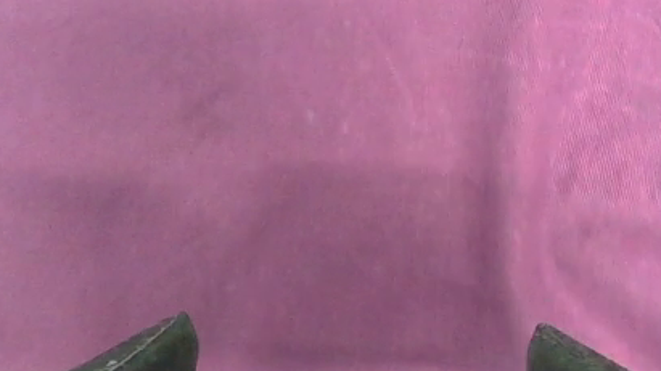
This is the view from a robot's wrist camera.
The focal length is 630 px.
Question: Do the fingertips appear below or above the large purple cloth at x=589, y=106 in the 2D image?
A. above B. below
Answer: B.

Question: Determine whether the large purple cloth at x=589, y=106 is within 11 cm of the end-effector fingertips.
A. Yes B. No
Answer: A.

